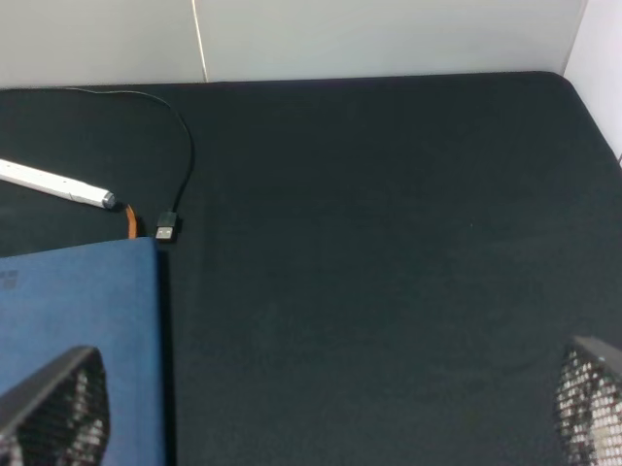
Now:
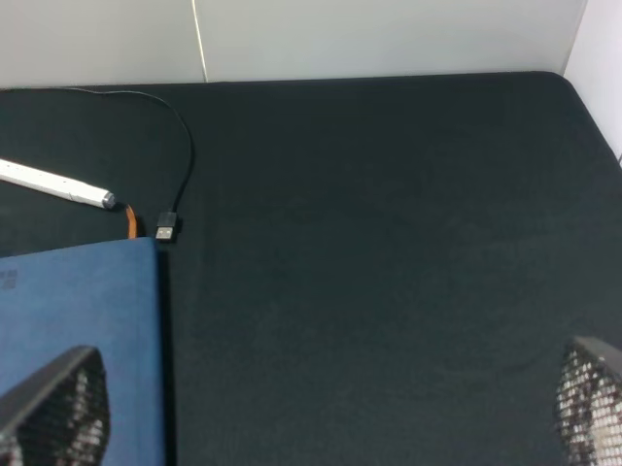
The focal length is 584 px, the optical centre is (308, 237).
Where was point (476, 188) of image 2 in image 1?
[476, 189]
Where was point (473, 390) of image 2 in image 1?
[473, 391]
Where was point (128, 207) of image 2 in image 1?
[128, 207]
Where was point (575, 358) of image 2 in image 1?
on the gripper
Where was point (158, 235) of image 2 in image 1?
[158, 235]
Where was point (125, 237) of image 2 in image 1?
[125, 237]
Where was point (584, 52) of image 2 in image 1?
[584, 53]
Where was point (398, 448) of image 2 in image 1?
[398, 448]
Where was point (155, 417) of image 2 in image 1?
[155, 418]
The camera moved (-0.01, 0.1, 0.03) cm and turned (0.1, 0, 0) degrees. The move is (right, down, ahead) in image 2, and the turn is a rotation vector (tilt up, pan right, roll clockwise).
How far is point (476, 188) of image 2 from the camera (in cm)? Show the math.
Match in image 1: (476, 189)
Lens distortion: small
With the camera's turn undone = (476, 189) rotated by (-0.1, 0, 0) degrees = (476, 190)
Shift in y = 190 − 188 = 2 px, too small to triangulate
Depth ≈ 50.0 cm
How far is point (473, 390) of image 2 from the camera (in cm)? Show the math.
Match in image 1: (473, 391)
Lens distortion: small
With the camera's turn undone = (473, 391) rotated by (-0.1, 0, 0) degrees = (473, 392)
Shift in y = 392 − 390 = 2 px, too small to triangulate
Depth ≈ 37.2 cm
